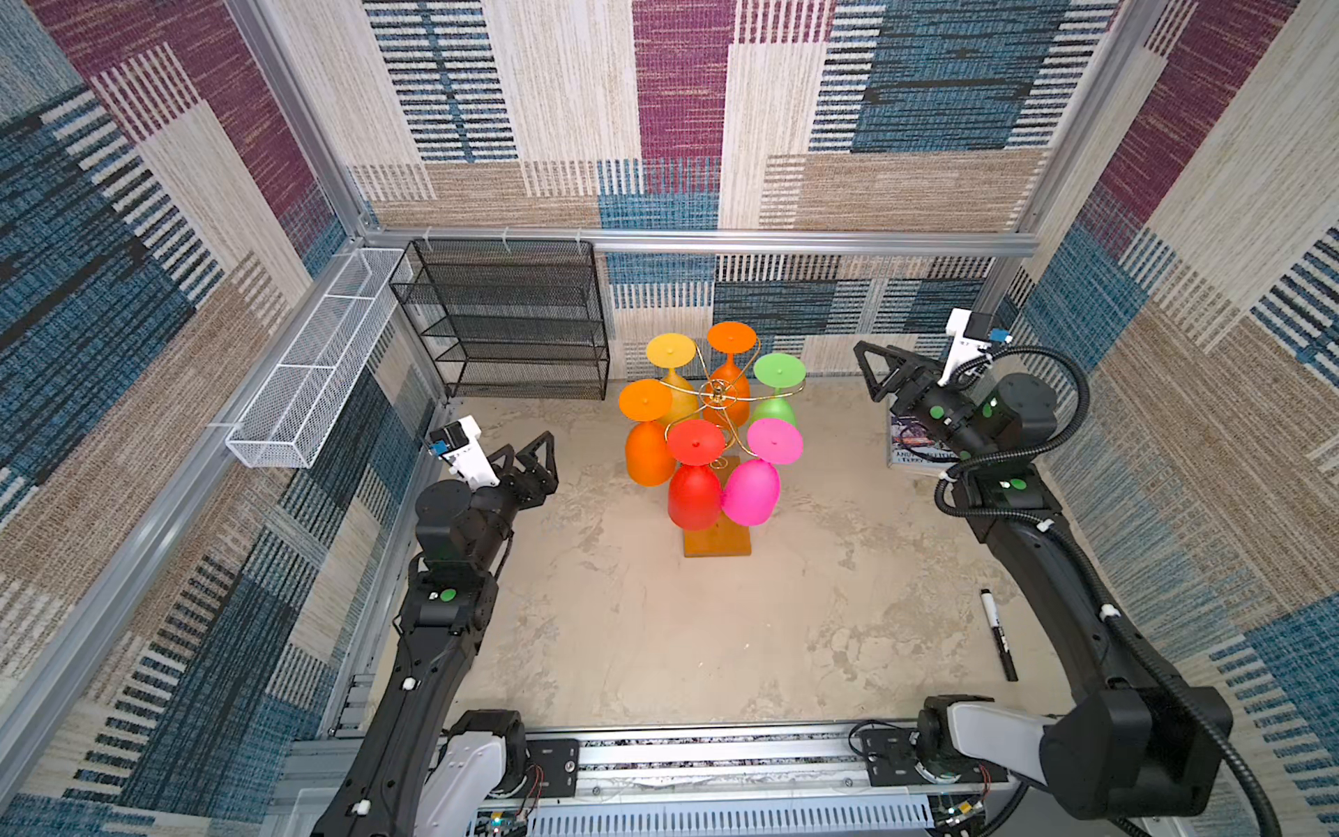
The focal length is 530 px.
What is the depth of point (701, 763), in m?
0.770
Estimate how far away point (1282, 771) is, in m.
0.594
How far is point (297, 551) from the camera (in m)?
0.791
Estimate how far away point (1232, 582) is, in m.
0.635
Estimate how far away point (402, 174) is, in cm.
88.3
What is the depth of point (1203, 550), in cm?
66.9
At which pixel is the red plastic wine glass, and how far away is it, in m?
(694, 496), 0.758 m
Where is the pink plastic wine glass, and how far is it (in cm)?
(750, 499), 78.4 cm
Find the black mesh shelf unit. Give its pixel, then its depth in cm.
(495, 319), 112.6 cm
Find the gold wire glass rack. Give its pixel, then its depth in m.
(719, 540), 0.961 m
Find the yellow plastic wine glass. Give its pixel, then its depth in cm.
(671, 351), 80.6 cm
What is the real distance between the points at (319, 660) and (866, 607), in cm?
89.5
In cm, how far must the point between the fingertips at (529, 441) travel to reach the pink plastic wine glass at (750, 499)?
33.1
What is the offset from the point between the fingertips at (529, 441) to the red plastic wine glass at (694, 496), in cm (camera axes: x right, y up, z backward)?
23.3, -7.9, -1.5
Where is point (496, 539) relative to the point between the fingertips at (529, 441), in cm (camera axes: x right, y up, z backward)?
-0.7, -11.5, 11.6
